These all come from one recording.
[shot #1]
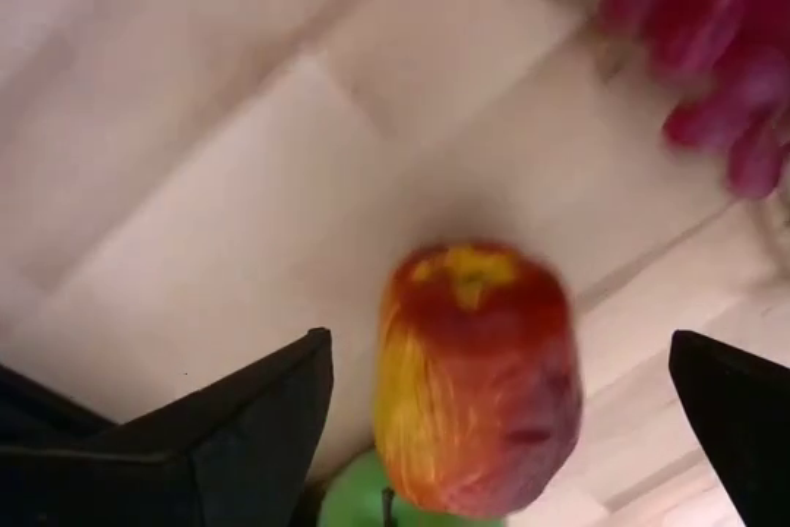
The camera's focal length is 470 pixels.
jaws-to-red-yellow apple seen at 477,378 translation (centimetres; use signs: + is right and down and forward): [-0.7, 1.7, 1.3]
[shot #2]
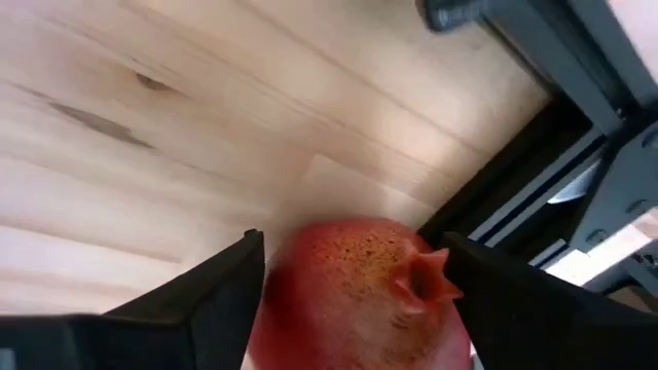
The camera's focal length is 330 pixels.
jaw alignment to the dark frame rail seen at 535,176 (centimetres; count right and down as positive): [7.2, -1.3]
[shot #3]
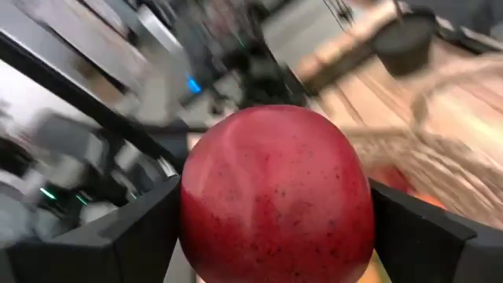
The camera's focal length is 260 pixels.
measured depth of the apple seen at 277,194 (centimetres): 7.4
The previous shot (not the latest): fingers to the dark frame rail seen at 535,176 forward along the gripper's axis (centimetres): 2.9
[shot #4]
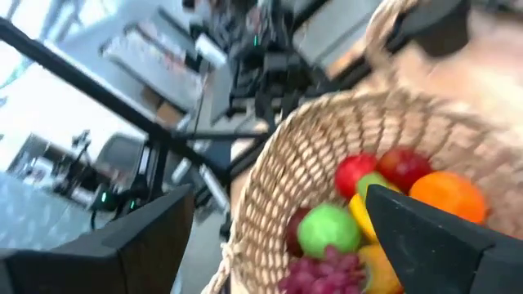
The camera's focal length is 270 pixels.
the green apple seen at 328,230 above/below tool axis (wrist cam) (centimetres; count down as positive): 16.0
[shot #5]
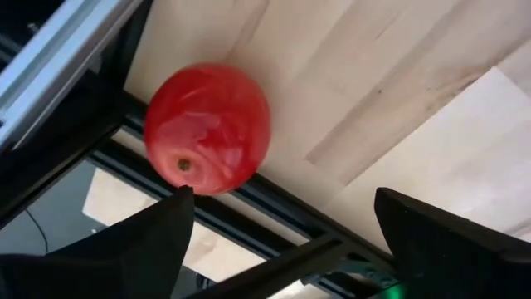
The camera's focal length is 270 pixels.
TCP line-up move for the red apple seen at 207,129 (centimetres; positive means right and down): [-4.2, -1.4]
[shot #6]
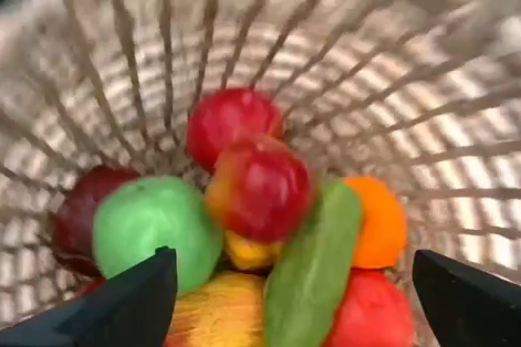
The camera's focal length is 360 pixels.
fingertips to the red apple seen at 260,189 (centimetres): 8.3
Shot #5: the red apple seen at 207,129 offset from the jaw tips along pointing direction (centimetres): 4.9
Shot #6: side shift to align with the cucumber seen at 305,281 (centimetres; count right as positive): 1.1
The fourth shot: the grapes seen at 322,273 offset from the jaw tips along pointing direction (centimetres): 13.2
